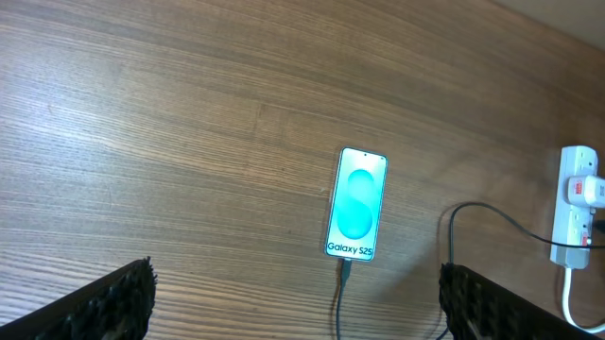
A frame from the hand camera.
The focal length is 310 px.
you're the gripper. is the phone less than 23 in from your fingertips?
yes

